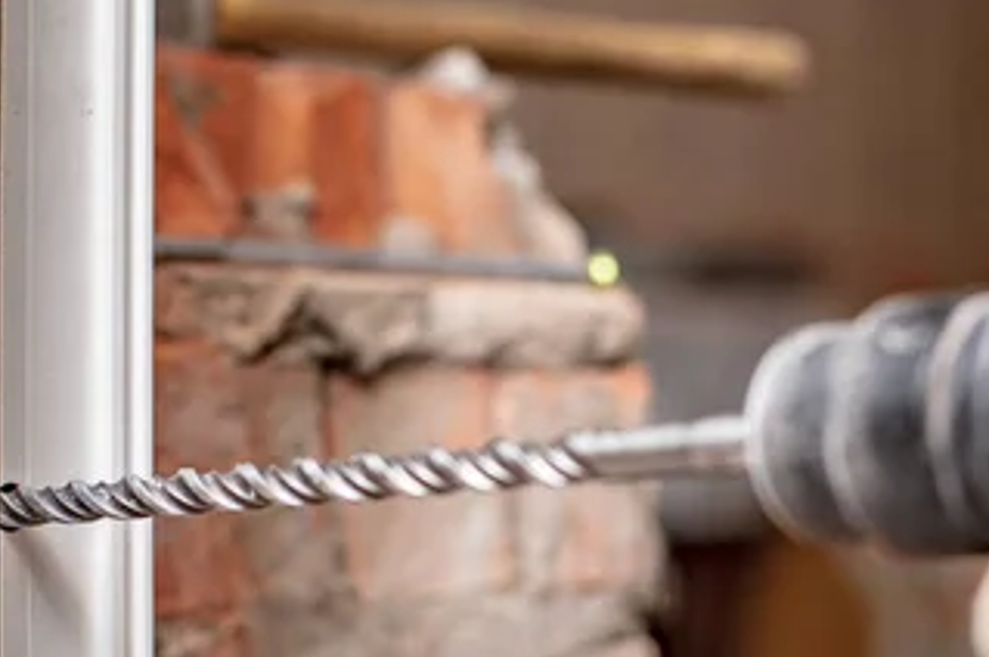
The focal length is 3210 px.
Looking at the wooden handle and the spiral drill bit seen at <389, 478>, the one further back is the wooden handle.
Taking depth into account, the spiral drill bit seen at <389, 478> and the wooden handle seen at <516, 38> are 32.9 centimeters apart.
